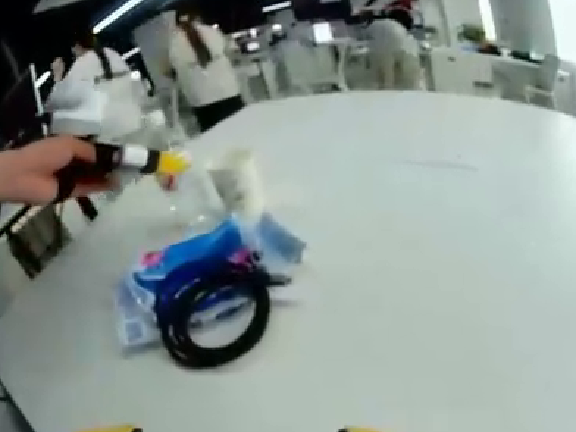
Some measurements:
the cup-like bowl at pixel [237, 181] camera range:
390mm.
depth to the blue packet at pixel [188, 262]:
303mm.
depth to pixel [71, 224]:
1566mm.
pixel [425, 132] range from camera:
578mm.
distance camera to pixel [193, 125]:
2228mm.
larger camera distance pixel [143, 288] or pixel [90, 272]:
Pixel [90, 272].
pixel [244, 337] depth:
239mm.
